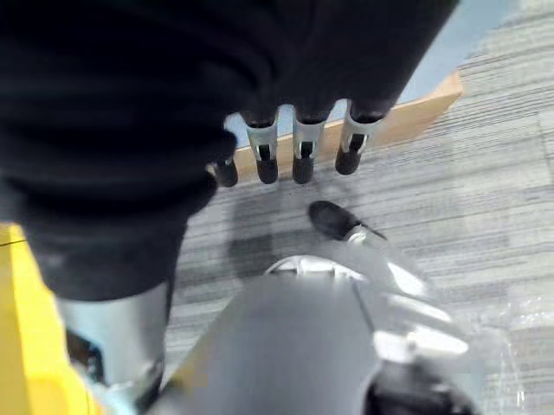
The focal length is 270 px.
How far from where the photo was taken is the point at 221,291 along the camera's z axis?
1.962ft

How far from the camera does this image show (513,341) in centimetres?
52.1

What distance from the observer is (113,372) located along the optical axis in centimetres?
6.6

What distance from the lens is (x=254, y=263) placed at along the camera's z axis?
58.9 cm

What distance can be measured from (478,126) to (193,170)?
2.151 feet

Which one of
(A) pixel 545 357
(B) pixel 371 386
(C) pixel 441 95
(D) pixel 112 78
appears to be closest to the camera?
(D) pixel 112 78

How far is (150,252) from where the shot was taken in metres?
0.060

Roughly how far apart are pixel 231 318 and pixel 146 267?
0.068m

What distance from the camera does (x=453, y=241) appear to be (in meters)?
0.538

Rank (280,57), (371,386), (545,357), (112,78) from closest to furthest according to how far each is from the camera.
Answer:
(112,78) < (280,57) < (371,386) < (545,357)

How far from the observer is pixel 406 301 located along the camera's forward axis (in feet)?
0.704

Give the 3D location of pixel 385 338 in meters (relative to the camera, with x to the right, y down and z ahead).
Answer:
(0.056, 0.055, 0.128)

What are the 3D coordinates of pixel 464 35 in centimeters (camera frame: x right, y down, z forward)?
(14.0, -12.9, 19.1)

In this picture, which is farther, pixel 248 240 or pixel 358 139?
pixel 248 240

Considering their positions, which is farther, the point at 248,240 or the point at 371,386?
the point at 248,240

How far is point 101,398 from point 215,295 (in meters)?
0.544

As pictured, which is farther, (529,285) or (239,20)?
(529,285)

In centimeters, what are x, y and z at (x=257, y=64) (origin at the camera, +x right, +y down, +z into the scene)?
(-0.1, -3.5, 6.2)

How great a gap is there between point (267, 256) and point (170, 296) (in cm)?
51.5

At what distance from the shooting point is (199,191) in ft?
0.215

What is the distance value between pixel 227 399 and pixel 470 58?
70.6 cm

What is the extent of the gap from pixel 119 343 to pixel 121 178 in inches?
1.59

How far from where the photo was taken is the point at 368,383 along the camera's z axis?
10.5 centimetres
